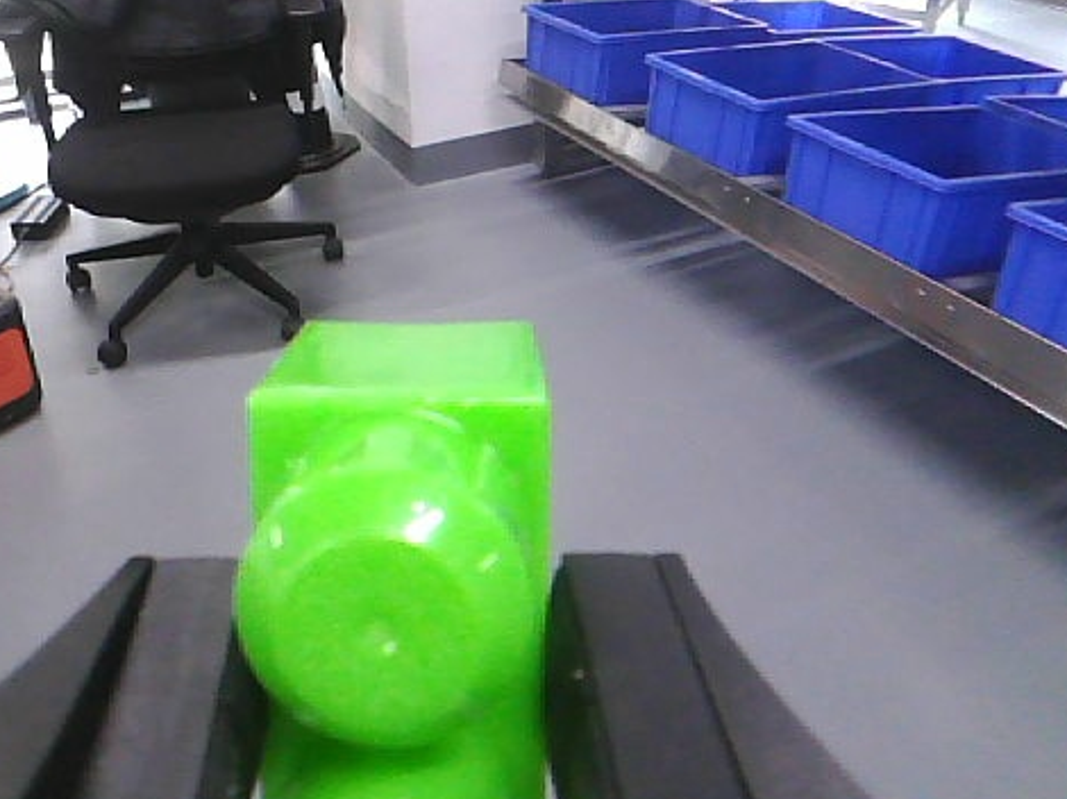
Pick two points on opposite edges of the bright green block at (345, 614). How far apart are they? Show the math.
Physical span ~ 2.6 cm
Edge pixels: (239, 614), (543, 614)
Span in pixels = 543 - 239 = 304 px
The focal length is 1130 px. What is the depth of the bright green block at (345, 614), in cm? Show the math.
Depth = focal length * physical span / span in pixels = 1130 * 2.6 / 304 = 9.7 cm
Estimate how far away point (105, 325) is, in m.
2.45
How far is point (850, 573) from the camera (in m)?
1.68
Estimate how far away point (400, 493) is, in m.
0.10
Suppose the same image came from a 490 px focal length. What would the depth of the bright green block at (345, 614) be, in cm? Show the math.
Depth = focal length * physical span / span in pixels = 490 * 2.6 / 304 = 4.2 cm
